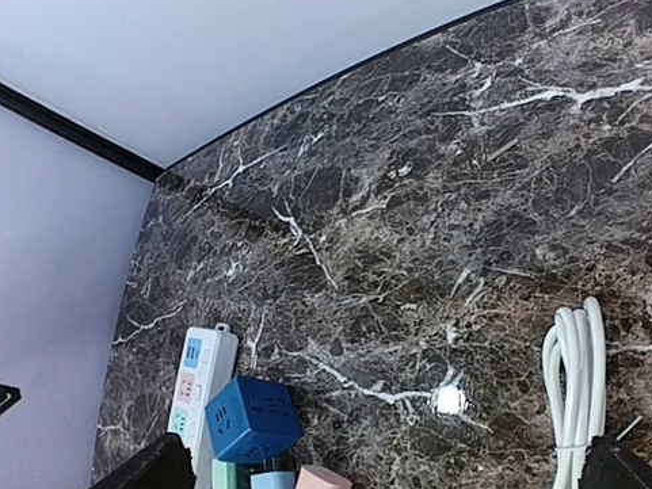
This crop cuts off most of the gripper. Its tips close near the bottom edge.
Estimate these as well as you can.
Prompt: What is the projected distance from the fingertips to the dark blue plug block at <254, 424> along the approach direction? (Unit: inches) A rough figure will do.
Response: Around 7 inches

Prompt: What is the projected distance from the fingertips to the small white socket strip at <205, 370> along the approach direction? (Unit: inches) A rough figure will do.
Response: Around 11 inches

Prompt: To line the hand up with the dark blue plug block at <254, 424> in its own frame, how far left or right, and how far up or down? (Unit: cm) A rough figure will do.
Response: 11 centimeters left and 21 centimeters down

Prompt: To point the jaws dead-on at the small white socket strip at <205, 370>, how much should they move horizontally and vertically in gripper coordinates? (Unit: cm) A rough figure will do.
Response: 20 centimeters left and 25 centimeters down

